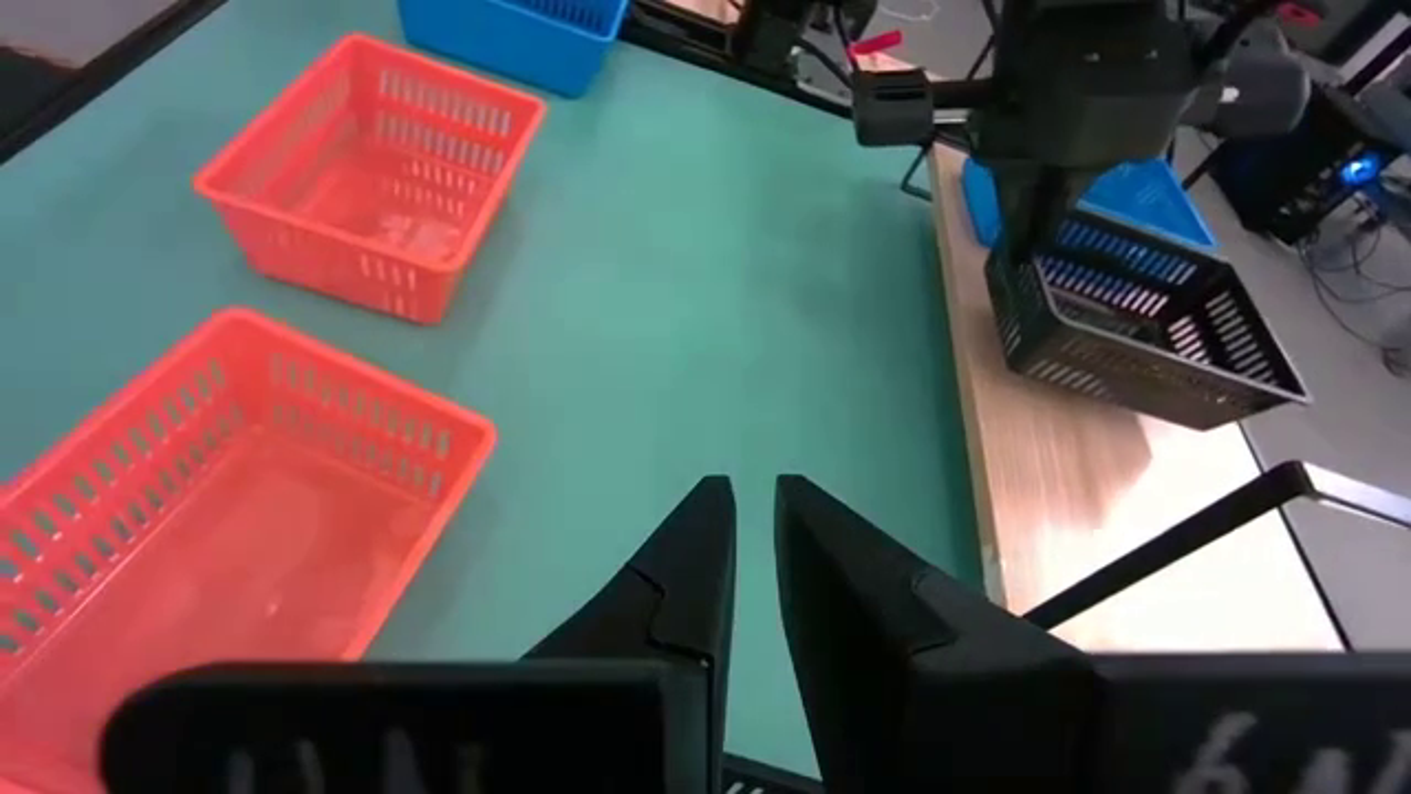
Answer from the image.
Taking the black basket at x=1090, y=305 as the fixed target, in which direction, right or left, must the blue basket at x=536, y=40 travel within the frame?
1. right 2. left
1. right
The blue basket at x=536, y=40 is the goal: which vertical direction on screen gets the black basket at x=1090, y=305 there?
1. up 2. down
1. up
